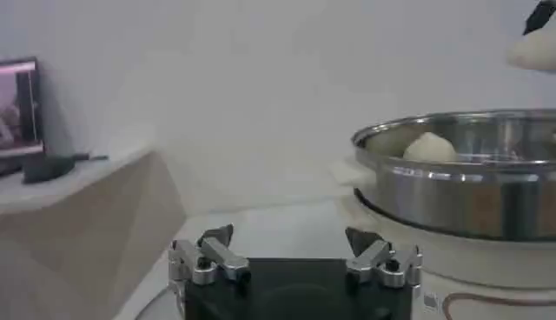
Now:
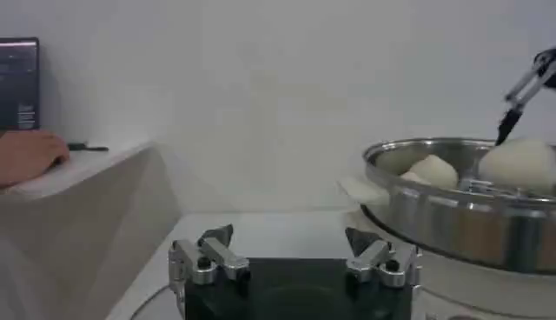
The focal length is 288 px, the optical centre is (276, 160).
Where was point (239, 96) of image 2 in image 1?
[233, 93]
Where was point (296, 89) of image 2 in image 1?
[289, 80]
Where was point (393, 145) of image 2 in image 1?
[384, 127]
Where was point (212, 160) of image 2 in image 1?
[212, 159]
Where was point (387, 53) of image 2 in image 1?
[378, 34]
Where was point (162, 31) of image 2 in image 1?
[151, 35]
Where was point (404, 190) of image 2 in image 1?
[393, 169]
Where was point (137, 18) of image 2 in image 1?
[126, 25]
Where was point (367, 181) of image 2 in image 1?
[356, 163]
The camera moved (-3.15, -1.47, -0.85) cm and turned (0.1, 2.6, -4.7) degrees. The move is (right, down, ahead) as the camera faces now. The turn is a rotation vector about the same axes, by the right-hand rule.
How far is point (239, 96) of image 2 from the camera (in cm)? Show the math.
Same point in image 1: (233, 93)
Lens distortion: small
Corrected for the turn = (233, 93) rotated by (-0.1, -2.6, 4.7) degrees = (225, 89)
Parallax in x = 225 - 239 = -14 px
Pixels from centre = 225 - 276 = -51 px
Depth = (focal length × move right - pixels from centre × move ahead) / parallax = (288 × (-3.15) - (-51) × (-0.85)) / (-14) = (-907.2 - 43.35) / (-14) = -950.55 / (-14) = 67.9 cm
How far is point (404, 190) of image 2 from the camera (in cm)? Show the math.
Same point in image 1: (393, 169)
Lens distortion: small
Corrected for the turn = (393, 169) rotated by (-0.1, -2.6, 4.7) degrees = (377, 178)
Parallax in x = 377 - 404 = -27 px
Pixels from centre = 377 - 276 = 101 px
Depth = (focal length × move right - pixels from centre × move ahead) / parallax = (288 × (-3.15) - 101 × (-0.85)) / (-27) = (-907.2 - (-85.85)) / (-27) = -821.35 / (-27) = 30.4 cm
